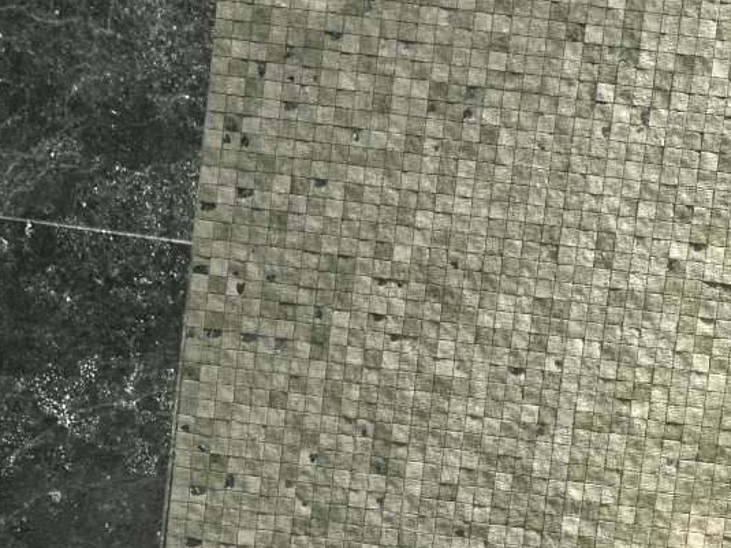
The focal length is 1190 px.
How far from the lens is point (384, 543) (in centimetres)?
139

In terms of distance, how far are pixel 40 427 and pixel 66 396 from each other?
5 cm

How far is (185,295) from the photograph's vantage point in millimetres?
1398

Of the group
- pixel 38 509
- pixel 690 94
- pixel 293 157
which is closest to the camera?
pixel 690 94

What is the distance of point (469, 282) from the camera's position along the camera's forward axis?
4.39 feet

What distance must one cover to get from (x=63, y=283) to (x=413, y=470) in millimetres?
451

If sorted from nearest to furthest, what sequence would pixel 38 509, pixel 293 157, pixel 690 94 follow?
1. pixel 690 94
2. pixel 293 157
3. pixel 38 509

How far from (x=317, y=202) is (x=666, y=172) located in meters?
0.39

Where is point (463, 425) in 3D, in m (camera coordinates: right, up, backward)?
(0.11, -0.17, -1.36)

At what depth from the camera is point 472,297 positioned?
1.34 meters

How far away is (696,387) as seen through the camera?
4.29 feet

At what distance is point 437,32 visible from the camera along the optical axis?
131 cm

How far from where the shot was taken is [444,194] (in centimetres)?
134

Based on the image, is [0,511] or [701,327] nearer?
[701,327]

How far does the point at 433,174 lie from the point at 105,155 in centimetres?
37

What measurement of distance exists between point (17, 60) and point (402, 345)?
54 cm

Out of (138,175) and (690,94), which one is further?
(138,175)

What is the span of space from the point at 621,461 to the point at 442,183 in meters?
0.37

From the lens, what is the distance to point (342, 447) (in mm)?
1383

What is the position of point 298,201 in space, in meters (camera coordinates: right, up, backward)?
(-0.07, 0.08, -1.36)

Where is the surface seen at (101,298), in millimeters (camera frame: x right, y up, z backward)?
(-295, -27, -1414)

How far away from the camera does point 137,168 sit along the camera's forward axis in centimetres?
139

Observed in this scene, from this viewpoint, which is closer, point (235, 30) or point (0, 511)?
point (235, 30)
